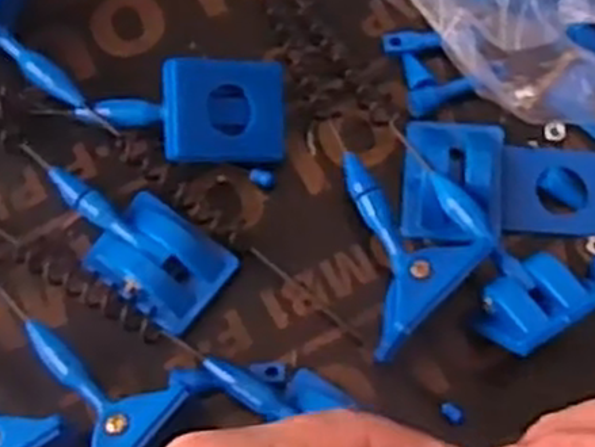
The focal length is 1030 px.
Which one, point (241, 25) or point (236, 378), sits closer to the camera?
point (236, 378)

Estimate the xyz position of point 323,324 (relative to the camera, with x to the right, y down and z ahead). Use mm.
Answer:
(9, 34, 349)

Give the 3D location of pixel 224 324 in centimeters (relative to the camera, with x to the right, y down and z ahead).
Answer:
(-2.5, 3.4, 34.9)

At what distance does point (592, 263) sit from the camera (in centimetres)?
35.1

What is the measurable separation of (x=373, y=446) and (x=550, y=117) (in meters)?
0.160

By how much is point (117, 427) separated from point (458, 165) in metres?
0.144

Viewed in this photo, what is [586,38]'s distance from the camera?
1.222 ft

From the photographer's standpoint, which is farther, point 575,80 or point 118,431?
point 575,80

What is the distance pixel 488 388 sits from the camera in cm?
35.4

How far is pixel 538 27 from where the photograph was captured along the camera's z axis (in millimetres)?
362

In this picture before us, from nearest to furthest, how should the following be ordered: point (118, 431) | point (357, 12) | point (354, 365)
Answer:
1. point (118, 431)
2. point (354, 365)
3. point (357, 12)

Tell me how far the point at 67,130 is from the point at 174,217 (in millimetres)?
56

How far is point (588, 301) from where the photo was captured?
312mm

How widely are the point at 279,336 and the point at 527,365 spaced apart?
87 mm

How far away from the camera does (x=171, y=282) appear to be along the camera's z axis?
346 millimetres

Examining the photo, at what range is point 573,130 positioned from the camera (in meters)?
0.370

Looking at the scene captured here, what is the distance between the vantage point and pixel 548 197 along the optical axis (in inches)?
14.15

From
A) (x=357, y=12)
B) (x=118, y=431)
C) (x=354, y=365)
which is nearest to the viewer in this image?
(x=118, y=431)

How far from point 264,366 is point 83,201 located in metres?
0.084

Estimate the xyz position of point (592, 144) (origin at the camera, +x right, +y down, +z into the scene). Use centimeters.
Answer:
(10.6, -2.8, 36.8)

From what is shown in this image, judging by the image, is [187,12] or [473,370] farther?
[187,12]

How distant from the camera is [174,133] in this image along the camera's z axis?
34.8 cm
